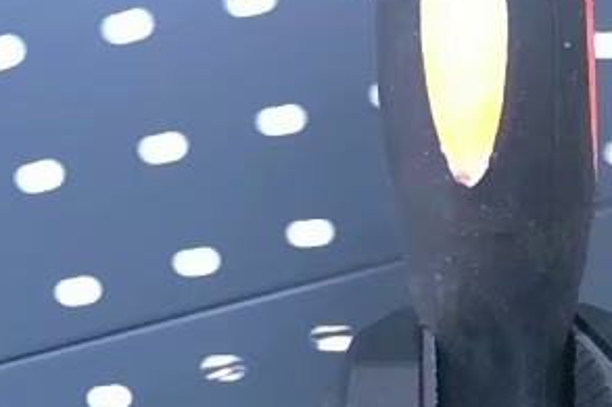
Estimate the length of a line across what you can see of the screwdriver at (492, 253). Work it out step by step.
Physical size ≈ 1.9 cm
Edge pixels: (406, 258), (586, 249)
Apparent size = sqrt((586 - 406)^2 + (258 - 249)^2) = 180 px
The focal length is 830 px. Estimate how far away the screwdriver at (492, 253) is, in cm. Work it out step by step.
Distance = focal length * physical size / apparent size = 830 * 1.9 / 180 = 8.8 cm
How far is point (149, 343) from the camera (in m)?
0.160
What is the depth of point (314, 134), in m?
0.157
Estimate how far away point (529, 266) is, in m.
0.083
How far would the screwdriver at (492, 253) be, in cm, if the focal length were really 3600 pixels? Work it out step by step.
Distance = focal length * physical size / apparent size = 3600 * 1.9 / 180 = 38.0 cm
